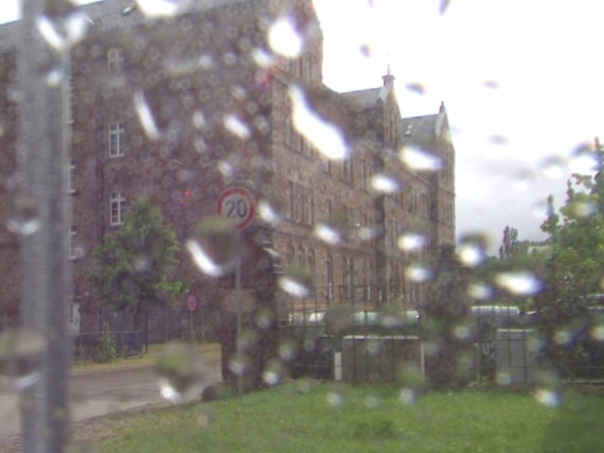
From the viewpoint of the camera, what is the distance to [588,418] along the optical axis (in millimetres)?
10037

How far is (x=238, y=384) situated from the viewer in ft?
43.1

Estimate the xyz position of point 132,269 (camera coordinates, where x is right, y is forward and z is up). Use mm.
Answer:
(-7614, 40485, -1811)

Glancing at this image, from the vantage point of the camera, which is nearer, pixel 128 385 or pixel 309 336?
pixel 309 336

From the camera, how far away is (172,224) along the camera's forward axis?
43.4 m

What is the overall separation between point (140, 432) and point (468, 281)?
602cm

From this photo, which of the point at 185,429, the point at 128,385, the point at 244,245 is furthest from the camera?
the point at 128,385

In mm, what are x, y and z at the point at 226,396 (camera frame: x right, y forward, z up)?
(-1075, 12948, -2350)

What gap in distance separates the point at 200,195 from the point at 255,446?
4053 centimetres

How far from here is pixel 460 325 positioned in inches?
558

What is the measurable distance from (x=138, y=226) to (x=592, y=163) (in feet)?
62.4

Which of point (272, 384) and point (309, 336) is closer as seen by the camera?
point (272, 384)

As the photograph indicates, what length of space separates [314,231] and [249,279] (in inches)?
1549

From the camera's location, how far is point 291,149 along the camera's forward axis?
167 ft

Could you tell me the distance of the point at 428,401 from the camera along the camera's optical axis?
12725 millimetres

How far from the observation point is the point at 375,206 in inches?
2814

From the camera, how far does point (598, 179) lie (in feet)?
127

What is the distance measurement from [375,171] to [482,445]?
6341 centimetres

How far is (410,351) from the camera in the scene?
1499cm

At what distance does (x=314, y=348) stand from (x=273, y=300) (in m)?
1.79

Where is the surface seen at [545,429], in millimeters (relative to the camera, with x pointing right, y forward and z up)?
(2401, 9823, -2006)

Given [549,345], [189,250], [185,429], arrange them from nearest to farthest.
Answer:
[185,429]
[549,345]
[189,250]

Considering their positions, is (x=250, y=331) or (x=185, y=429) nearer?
(x=185, y=429)
